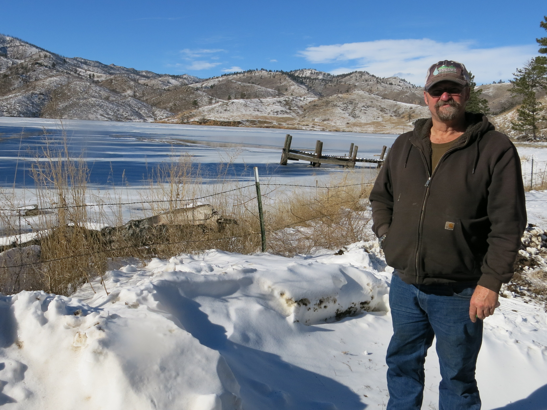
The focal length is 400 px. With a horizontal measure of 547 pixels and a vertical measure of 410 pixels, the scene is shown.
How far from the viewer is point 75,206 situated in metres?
4.22

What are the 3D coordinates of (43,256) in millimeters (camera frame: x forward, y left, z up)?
(4160, 2384, -538)

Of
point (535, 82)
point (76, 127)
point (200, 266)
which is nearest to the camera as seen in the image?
point (200, 266)

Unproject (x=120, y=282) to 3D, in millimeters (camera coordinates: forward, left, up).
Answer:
(3883, 1480, -753)

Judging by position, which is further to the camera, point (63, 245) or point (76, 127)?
point (76, 127)

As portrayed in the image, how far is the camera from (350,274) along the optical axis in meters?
3.72

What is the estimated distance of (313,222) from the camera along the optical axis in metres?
6.70

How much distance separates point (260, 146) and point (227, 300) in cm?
2275

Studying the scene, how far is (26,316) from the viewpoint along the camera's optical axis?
215cm

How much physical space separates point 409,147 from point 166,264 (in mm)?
2927

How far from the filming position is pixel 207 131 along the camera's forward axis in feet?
130

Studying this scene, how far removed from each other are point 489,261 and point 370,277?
79.2 inches

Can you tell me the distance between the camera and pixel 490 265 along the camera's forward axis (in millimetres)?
1734

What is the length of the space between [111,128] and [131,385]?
1527 inches

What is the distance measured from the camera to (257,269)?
11.4 ft

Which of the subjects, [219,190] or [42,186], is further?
[219,190]

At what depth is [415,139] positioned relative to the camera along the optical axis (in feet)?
6.52

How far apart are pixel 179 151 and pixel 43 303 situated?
16.8m

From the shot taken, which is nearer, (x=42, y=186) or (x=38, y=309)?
(x=38, y=309)

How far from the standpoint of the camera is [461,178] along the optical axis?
5.82 ft

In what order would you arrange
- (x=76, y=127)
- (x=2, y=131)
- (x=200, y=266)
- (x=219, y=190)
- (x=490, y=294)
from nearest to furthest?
(x=490, y=294)
(x=200, y=266)
(x=219, y=190)
(x=76, y=127)
(x=2, y=131)

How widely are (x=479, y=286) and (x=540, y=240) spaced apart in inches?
182

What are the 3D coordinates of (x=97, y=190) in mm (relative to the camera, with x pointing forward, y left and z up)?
(8133, 3564, 294)
